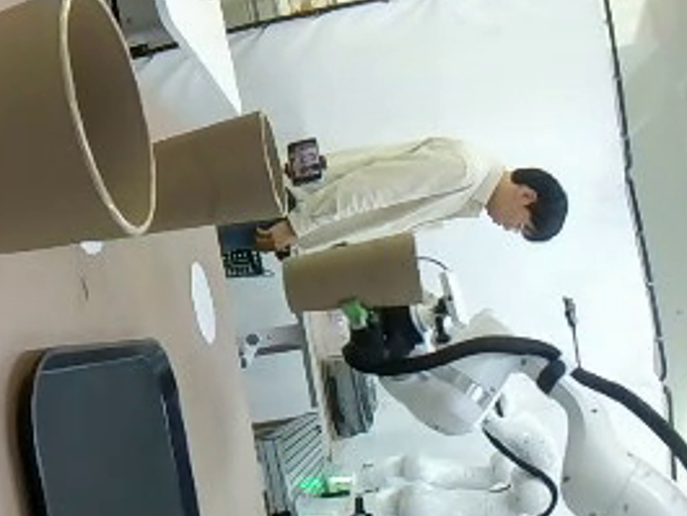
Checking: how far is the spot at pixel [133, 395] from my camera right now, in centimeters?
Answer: The depth is 76.3cm.
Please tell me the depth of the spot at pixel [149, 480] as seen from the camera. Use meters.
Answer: That's 0.752m.
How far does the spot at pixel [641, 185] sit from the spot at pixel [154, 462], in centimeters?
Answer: It comes to 382.0cm.
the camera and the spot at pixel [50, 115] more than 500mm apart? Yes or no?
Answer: No
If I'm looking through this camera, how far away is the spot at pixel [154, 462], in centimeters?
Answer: Roughly 78.3cm from the viewpoint.
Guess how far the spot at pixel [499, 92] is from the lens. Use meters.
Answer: That's 3.743m.
